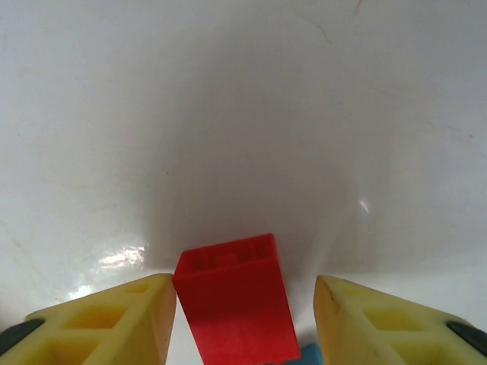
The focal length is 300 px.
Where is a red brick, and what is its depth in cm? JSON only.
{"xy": [237, 304], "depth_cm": 8.7}
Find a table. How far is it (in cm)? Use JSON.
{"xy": [243, 114], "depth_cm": 8.6}
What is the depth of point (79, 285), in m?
0.106
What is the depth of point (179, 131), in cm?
8.8
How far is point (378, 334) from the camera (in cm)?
6.0
